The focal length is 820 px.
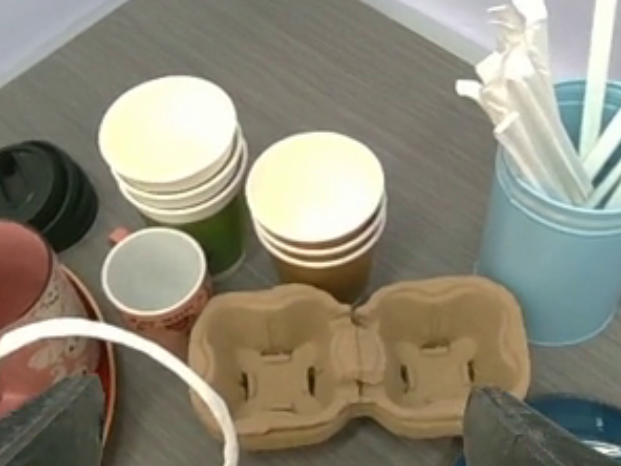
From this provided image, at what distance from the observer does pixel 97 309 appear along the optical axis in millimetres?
591

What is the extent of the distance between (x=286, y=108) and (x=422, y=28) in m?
0.161

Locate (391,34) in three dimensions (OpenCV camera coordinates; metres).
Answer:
(0.074, -0.181, 0.777)

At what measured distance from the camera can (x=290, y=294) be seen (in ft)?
1.783

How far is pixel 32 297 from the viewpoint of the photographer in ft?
1.608

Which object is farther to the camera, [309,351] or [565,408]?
[309,351]

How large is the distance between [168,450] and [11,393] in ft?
0.365

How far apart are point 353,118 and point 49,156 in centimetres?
25.5

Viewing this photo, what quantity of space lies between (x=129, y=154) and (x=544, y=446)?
44.8cm

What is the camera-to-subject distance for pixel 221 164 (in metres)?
0.520

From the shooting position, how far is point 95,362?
0.578 metres

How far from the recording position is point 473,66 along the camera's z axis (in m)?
0.748

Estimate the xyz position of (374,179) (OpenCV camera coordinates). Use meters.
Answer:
(0.040, -0.033, 0.528)

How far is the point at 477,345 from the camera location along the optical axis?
557 mm

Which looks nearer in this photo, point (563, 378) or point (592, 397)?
point (592, 397)

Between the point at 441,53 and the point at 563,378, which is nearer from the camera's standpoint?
the point at 563,378

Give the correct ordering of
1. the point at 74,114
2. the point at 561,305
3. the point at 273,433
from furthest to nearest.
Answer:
the point at 74,114
the point at 561,305
the point at 273,433

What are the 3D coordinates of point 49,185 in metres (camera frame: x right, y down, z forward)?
(-0.201, -0.035, 0.631)

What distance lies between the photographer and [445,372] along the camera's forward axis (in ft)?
1.814

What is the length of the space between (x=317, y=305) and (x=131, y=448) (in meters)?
0.164

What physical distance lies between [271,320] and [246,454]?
93mm

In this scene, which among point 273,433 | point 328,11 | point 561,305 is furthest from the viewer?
point 328,11

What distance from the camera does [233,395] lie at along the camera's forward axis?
536 millimetres
